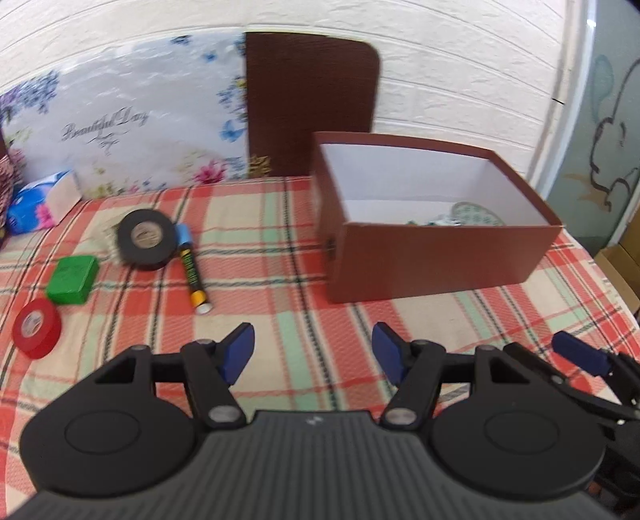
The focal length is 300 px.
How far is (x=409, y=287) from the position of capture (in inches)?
11.39

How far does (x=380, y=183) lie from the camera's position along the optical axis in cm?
40.4

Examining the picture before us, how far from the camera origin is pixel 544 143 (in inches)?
21.04

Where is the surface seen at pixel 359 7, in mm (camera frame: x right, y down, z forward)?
(73, -387, 335)

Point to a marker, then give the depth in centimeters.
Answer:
(193, 272), 29.2 centimeters

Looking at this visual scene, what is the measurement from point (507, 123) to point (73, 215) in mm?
872

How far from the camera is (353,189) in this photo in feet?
1.336

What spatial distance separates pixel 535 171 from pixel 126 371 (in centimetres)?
85.9

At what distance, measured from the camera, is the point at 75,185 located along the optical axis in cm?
39.3

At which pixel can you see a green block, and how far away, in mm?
(73, 279), 256 mm

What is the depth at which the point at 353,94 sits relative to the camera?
0.417 m

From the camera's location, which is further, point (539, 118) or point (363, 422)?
point (539, 118)

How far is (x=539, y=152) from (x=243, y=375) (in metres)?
0.802

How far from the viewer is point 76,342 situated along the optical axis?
0.220m

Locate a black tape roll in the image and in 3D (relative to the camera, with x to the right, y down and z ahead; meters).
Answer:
(147,239), at (-0.187, -0.021, 0.302)

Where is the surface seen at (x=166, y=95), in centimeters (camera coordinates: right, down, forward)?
(-21.5, -24.1, 35.6)

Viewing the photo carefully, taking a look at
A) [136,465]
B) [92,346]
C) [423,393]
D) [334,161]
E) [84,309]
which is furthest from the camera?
[334,161]

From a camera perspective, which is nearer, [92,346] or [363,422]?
[363,422]

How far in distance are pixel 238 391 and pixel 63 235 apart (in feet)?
1.197

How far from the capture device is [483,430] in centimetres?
4.9

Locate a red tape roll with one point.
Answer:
[37,328]

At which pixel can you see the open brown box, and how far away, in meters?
(436, 256), 0.257 meters
